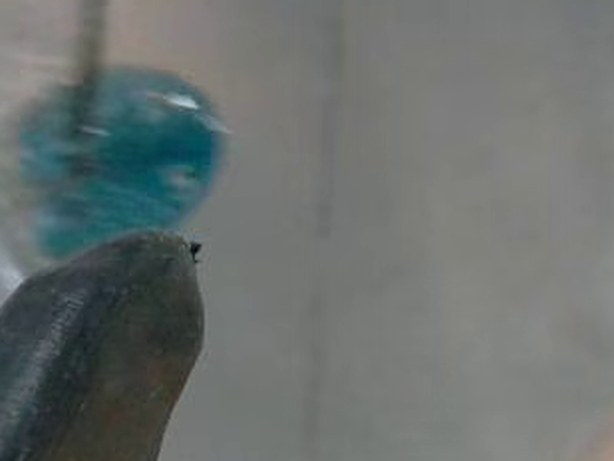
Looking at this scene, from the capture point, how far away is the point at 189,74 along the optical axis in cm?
28.9

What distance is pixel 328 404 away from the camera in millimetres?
404

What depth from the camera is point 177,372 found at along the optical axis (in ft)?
0.321

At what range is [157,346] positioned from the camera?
0.090 m

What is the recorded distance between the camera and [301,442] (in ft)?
1.331

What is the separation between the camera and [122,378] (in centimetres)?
7.9

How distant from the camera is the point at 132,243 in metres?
0.092

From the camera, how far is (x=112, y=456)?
0.077m
